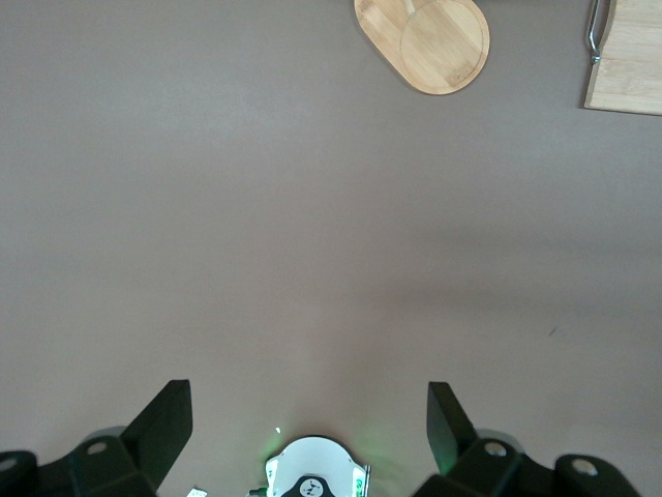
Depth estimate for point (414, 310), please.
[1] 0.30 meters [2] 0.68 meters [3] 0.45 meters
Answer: 2
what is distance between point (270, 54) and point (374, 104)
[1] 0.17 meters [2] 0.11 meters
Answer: 1
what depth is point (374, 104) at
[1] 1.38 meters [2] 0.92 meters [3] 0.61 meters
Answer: 3
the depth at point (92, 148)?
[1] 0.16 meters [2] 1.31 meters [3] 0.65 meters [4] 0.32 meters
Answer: 3
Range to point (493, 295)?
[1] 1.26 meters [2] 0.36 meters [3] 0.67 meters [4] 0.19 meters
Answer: 3
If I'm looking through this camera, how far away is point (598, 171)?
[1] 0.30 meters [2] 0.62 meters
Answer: 2
